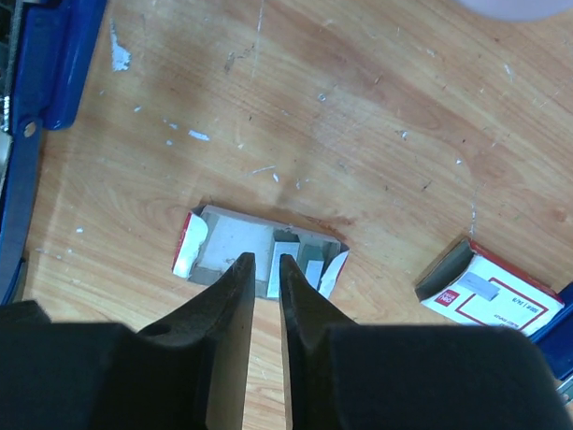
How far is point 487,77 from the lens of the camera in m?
0.147

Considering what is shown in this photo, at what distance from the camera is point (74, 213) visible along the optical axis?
0.563 feet

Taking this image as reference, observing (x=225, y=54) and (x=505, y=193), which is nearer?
(x=225, y=54)

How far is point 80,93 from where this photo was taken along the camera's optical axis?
144mm

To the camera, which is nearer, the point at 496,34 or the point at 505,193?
the point at 496,34

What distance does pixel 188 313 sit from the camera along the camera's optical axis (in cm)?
8.5

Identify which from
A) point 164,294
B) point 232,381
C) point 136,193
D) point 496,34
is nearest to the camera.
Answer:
point 232,381

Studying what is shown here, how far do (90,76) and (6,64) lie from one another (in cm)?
3.0

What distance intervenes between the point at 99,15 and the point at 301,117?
0.275ft

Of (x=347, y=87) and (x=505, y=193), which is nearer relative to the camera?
(x=347, y=87)

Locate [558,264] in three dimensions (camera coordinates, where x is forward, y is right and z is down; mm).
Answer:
(194, 146, 26)

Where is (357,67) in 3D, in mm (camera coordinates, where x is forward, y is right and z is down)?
(144, 28, -58)

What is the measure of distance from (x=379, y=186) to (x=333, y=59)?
60mm

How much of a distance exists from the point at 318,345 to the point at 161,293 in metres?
0.176

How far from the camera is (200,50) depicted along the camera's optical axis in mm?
139

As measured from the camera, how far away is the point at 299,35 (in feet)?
0.451

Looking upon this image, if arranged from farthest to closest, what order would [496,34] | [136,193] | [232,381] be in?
[136,193] → [496,34] → [232,381]

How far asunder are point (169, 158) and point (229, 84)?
4.2 centimetres

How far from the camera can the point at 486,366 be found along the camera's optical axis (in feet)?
0.103

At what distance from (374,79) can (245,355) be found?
0.374ft

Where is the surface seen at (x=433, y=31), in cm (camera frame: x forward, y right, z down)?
(13.8, 5.6, -7.0)

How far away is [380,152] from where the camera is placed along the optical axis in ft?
0.529

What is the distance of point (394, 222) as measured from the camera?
0.587 feet
